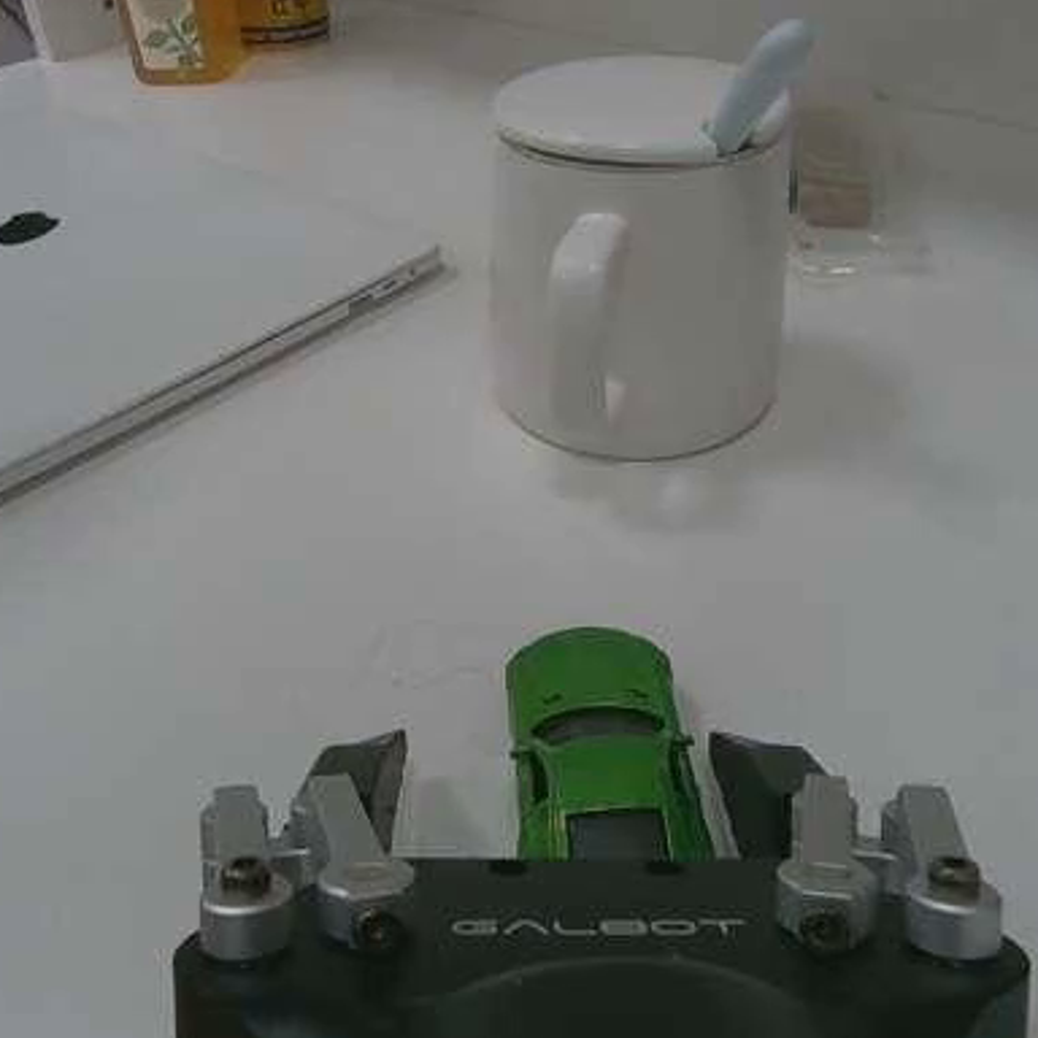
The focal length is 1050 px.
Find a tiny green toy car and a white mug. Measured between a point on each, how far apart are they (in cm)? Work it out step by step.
Tiny green toy car: pixel (604, 747), depth ≈ 20.3 cm
White mug: pixel (639, 239), depth ≈ 26.8 cm
Offset in the image plane ≈ 11.7 cm
Depth offset = 26.8 - 20.3 = 6.5 cm
Total distance = √(offset in the image plane² + depth offset²) = √(11.7² + 6.5²) = 13.4 cm
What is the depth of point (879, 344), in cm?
35.9
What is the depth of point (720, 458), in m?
0.311
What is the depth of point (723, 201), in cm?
26.8
